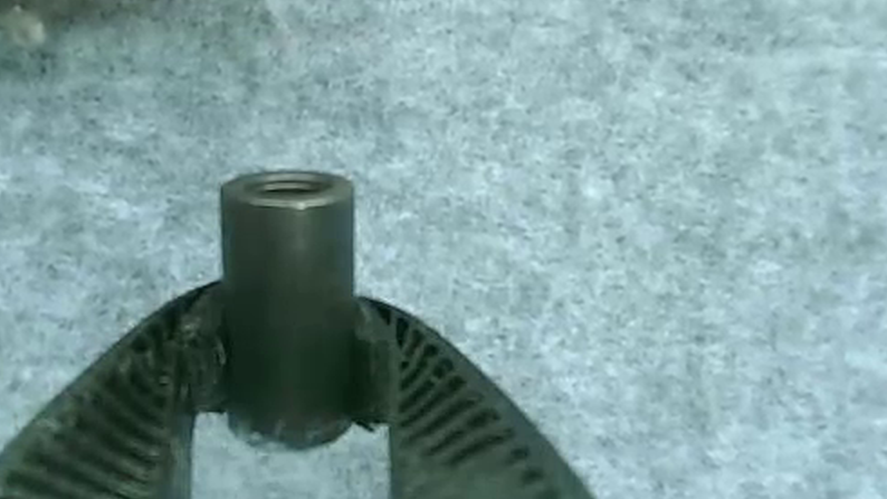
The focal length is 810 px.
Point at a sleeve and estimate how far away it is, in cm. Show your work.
Pixel: (288, 297)
Edge pixels: (223, 310), (357, 307)
Size in the image = sqrt((357 - 223)^2 + (310 - 307)^2) = 134 px
True size: about 1.8 cm
Depth = focal length * true size / size in the image = 810 * 1.8 / 134 = 10.9 cm
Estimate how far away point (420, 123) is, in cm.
16.4
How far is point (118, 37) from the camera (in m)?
0.17
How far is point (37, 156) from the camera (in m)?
0.16
